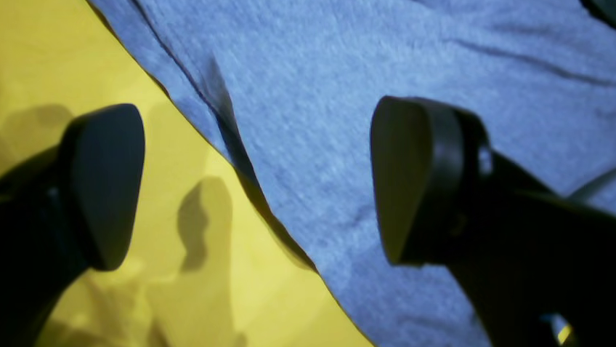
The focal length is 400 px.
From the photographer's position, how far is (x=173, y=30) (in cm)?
18.1

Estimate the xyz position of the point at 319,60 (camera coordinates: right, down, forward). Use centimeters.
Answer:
(0.6, -6.3, 22.1)

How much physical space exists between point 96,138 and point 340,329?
0.612ft

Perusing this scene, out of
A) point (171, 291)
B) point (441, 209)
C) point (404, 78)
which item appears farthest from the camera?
point (404, 78)

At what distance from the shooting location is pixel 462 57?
0.283 metres

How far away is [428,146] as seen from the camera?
7.3 cm

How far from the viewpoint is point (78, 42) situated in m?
0.169

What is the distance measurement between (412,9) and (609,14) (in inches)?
9.18

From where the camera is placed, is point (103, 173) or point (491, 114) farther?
point (491, 114)

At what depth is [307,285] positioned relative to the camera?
217mm

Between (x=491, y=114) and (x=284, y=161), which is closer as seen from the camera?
(x=284, y=161)

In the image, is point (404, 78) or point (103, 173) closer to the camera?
point (103, 173)

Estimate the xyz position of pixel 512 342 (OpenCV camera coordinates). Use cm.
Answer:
(3.5, 2.9, 7.3)

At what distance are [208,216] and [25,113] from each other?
3.67 inches

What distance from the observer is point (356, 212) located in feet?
0.740

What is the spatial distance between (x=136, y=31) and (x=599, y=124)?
0.363 meters

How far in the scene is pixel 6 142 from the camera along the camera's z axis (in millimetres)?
155

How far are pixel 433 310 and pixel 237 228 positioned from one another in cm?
13.5

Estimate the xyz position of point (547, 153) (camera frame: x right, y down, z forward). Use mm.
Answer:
(180, -16, 319)

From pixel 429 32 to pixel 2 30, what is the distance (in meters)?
0.242

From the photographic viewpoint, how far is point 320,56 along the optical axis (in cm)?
22.1

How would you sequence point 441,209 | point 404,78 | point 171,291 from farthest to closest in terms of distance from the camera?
1. point 404,78
2. point 171,291
3. point 441,209

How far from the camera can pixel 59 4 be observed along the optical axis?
16.7 cm
